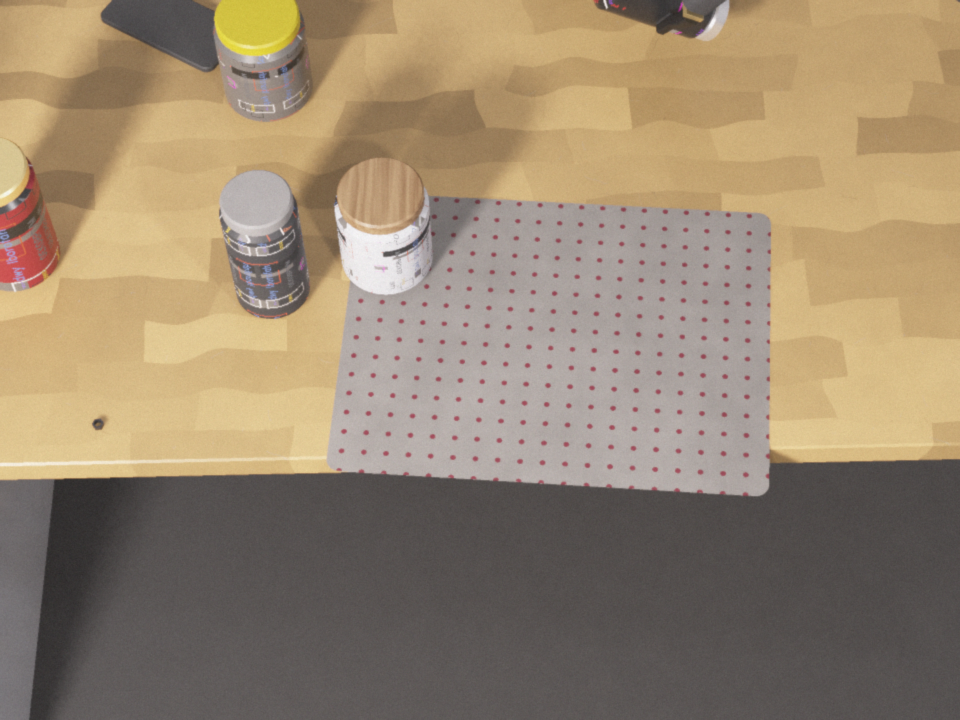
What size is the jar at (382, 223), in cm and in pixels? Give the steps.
Real size ≈ 13.0 cm
Edge pixels: (378, 158), (388, 293)
Size in pixels = sqrt((388 - 378)^2 + (293 - 158)^2) = 135 px
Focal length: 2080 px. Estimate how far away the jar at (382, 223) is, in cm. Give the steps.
Depth = focal length * real size / size in pixels = 2080 * 13.0 / 135 = 200.3 cm
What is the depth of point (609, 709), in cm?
272.0
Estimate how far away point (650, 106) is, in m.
2.087
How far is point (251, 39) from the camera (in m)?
1.992
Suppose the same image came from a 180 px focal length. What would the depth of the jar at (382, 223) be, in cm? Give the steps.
Depth = focal length * real size / size in pixels = 180 * 13.0 / 135 = 17.3 cm
